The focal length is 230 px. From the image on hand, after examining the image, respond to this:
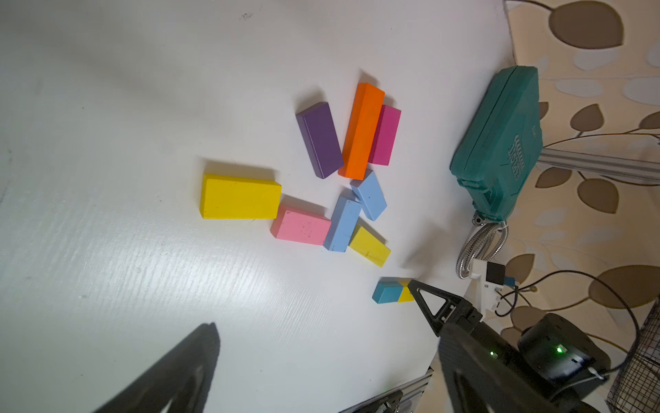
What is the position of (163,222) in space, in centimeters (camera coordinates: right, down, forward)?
(-12.3, 1.2, 16.9)

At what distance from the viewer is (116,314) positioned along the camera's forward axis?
0.557 ft

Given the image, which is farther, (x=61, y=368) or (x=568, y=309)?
(x=568, y=309)

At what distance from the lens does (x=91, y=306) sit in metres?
0.160

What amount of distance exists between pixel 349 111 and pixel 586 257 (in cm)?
75.3

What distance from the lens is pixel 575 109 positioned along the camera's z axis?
50.0 cm

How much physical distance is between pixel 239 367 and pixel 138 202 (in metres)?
0.199

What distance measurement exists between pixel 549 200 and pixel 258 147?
0.840 m

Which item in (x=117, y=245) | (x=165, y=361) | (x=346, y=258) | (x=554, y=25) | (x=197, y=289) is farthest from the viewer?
(x=554, y=25)

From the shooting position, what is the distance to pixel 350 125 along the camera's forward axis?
0.779ft

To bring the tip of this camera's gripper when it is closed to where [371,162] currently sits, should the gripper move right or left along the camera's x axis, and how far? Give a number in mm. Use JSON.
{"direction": "right", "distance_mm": 48}

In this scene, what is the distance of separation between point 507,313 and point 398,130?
2.232 feet

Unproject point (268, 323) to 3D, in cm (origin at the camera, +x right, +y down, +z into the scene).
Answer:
(-6.9, 12.5, 26.1)

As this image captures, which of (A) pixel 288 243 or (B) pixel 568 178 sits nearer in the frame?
(A) pixel 288 243

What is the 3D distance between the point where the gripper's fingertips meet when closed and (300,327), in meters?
0.225

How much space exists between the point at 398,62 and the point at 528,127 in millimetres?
315

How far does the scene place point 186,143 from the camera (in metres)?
0.163

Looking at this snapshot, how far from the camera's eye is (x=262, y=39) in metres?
0.170

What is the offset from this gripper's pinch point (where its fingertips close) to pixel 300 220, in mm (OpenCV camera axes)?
(-28, -37, 131)

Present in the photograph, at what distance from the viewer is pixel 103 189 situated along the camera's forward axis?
14.5 cm

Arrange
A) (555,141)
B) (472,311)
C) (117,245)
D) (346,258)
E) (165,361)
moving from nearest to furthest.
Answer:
(165,361)
(117,245)
(346,258)
(472,311)
(555,141)

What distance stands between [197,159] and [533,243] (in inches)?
33.71

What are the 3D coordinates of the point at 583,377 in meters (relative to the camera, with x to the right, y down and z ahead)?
(0.308, 0.195, 0.278)

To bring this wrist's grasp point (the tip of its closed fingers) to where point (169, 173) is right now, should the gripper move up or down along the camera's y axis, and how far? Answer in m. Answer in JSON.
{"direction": "up", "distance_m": 0.071}

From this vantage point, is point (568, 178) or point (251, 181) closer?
point (251, 181)

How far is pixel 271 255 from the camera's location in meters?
0.235

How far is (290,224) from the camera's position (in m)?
0.221
